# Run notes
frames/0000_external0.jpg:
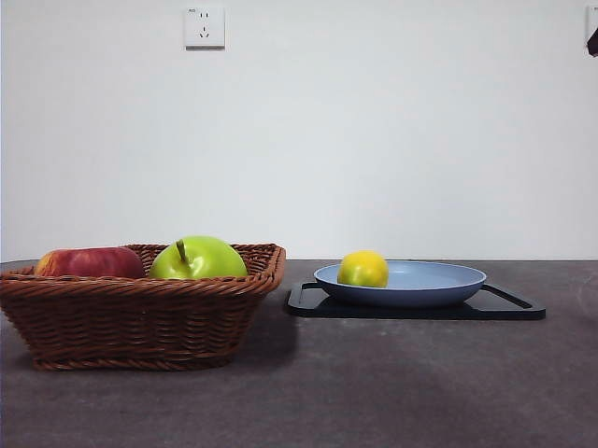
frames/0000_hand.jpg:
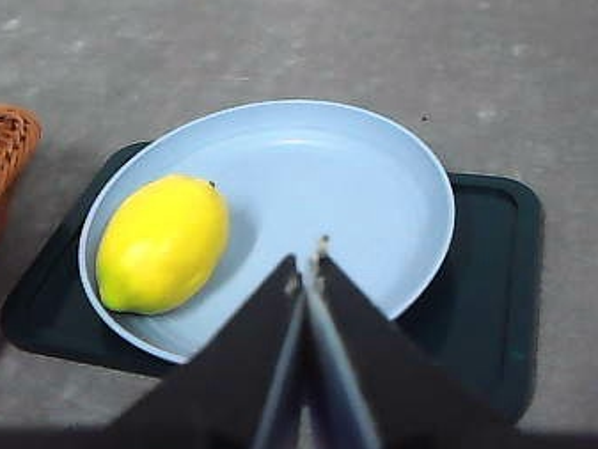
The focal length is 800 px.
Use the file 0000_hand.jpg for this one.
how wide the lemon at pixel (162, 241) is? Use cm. About 5.8 cm.
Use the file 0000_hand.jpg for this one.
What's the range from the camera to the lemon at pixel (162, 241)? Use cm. About 38.2 cm.
